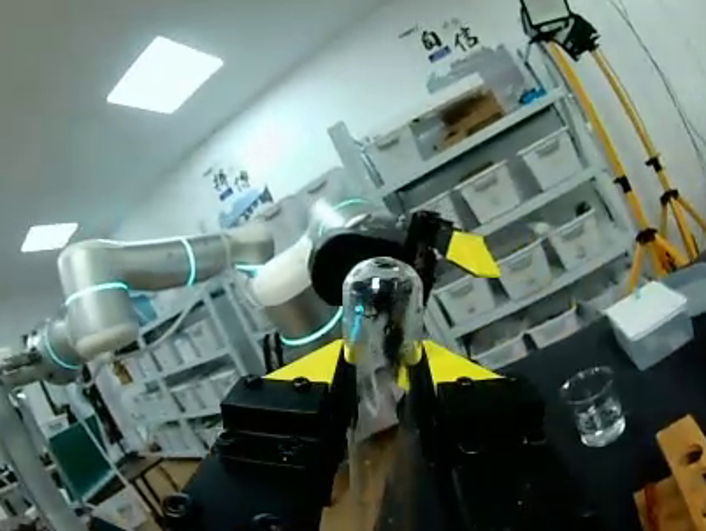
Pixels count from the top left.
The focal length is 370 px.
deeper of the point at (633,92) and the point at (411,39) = The point at (411,39).
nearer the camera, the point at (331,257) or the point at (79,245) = The point at (331,257).
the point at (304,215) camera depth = 2.13 m.
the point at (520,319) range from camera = 1.96 m.
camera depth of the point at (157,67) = 1.76 m.
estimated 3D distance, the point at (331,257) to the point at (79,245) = 0.47 m.
